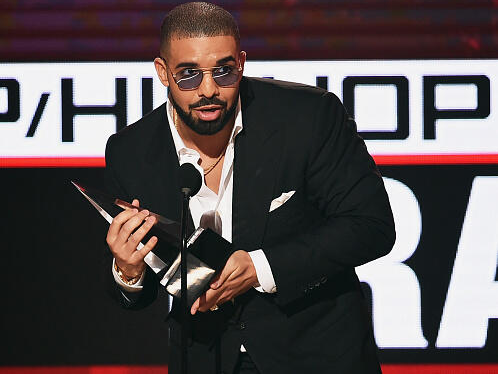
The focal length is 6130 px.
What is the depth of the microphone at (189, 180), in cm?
1044.5
